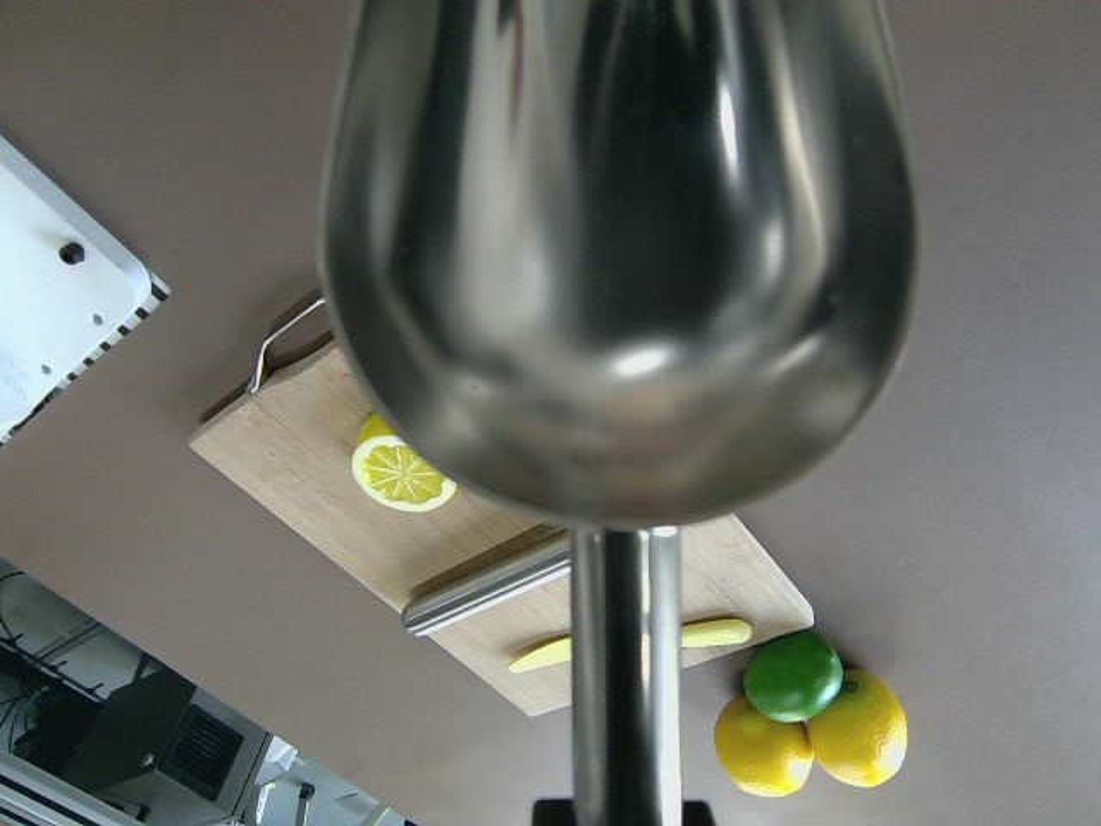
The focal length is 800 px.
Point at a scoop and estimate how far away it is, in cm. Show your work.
Location: (616, 248)
Edges: (384, 413), (861, 413)
Size in the image = 861 - 384 = 477 px
Real size ≈ 7.5 cm
Depth = focal length × real size / size in the image = 800 × 7.5 / 477 = 12.6 cm
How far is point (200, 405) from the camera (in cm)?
47.6
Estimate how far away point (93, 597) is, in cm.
61.0
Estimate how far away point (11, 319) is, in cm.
43.4
